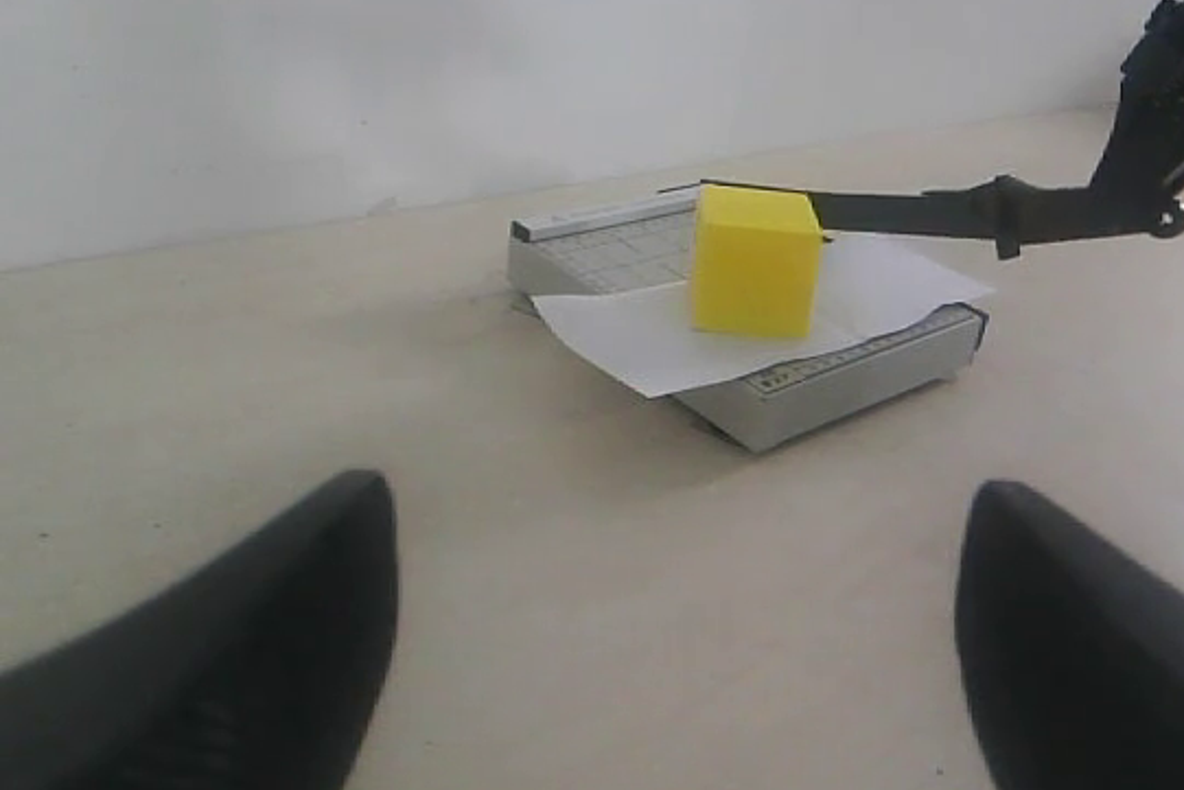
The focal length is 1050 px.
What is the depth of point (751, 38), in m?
0.88
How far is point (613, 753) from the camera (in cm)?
35.4
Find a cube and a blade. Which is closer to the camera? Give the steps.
Cube: pixel (756, 259), depth ≈ 53.5 cm
Blade: pixel (898, 213), depth ≈ 62.1 cm
Compare the depths: 53.5 < 62.1
Closer: cube
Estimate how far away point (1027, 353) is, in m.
0.65
